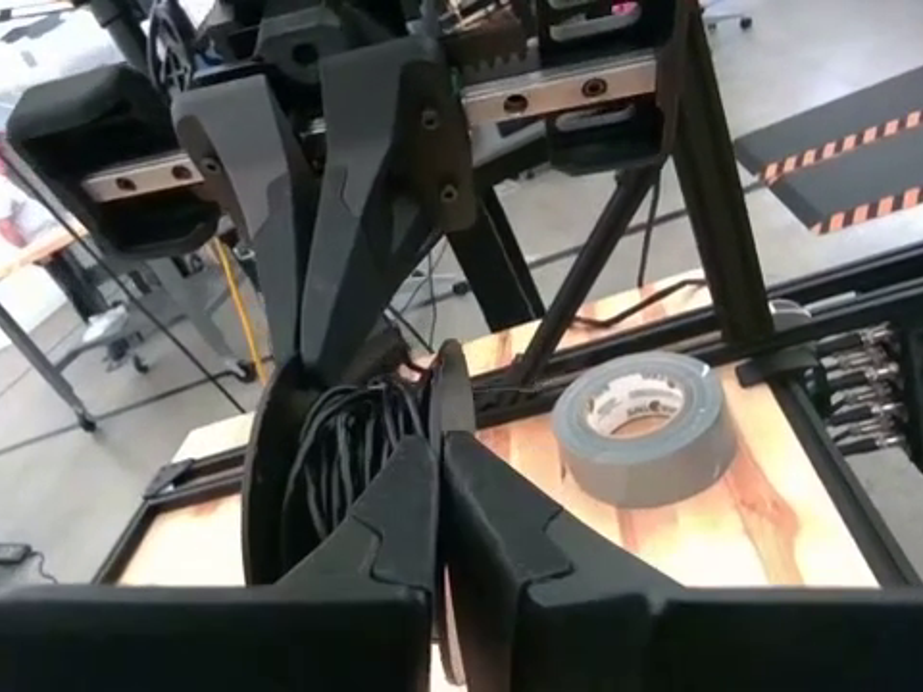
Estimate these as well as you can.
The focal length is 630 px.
Q: Quick check: fingertips to the grey tape roll at (641, 427), along the approach axis, how far?
Options: 175 millimetres | 86 millimetres | 357 millimetres | 726 millimetres
A: 357 millimetres
Q: Lateral offset direction of the grey tape roll at (641, 427) relative to the TCP: left or right?
Options: left | right
A: right
